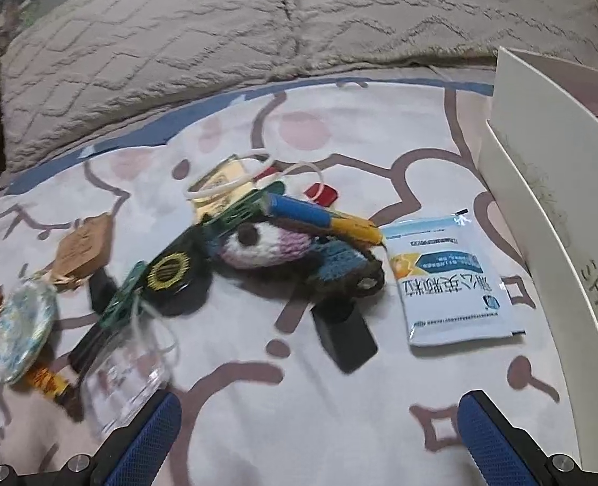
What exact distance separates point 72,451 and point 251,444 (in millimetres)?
138

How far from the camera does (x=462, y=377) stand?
0.451ft

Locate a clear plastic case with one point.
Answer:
[127,374]

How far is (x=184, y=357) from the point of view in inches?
6.93

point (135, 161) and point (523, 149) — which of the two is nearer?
point (523, 149)

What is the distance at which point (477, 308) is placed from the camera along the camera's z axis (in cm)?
15.5

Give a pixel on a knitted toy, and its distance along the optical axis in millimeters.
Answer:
(286,252), 164 millimeters

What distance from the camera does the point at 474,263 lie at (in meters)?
0.178

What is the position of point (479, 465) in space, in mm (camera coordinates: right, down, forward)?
(57, 67, 73)

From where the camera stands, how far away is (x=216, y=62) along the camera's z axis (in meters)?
0.465

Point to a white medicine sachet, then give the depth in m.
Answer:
(451,289), 0.165 m

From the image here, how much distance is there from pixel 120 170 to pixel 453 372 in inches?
15.52

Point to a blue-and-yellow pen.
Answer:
(323, 217)

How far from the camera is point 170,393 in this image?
96mm

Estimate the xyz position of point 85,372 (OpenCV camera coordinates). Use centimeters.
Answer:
(-14.9, 8.0, 17.6)

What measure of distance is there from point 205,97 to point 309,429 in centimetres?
51.4

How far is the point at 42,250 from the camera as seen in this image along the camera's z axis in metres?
0.296

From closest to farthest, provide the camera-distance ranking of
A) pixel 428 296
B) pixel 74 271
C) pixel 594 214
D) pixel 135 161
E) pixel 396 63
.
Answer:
pixel 594 214 < pixel 428 296 < pixel 74 271 < pixel 135 161 < pixel 396 63

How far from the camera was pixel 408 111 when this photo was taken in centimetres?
27.5

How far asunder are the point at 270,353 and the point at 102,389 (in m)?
0.118

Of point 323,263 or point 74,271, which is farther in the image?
point 74,271
